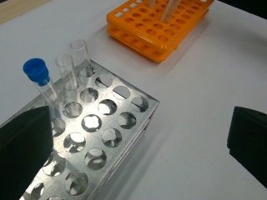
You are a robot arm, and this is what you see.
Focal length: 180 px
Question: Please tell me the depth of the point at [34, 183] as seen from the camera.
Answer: The z-distance from the camera to the point at [34, 183] is 132 mm.

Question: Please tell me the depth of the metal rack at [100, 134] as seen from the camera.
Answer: The z-distance from the camera to the metal rack at [100, 134] is 161 mm.

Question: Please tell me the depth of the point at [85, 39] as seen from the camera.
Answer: The z-distance from the camera to the point at [85, 39] is 335 mm.

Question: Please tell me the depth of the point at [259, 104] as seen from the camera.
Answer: The z-distance from the camera to the point at [259, 104] is 316 mm.

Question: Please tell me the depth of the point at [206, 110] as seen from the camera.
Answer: The z-distance from the camera to the point at [206, 110] is 291 mm.

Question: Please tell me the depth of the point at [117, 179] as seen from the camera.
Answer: The z-distance from the camera to the point at [117, 179] is 212 mm.

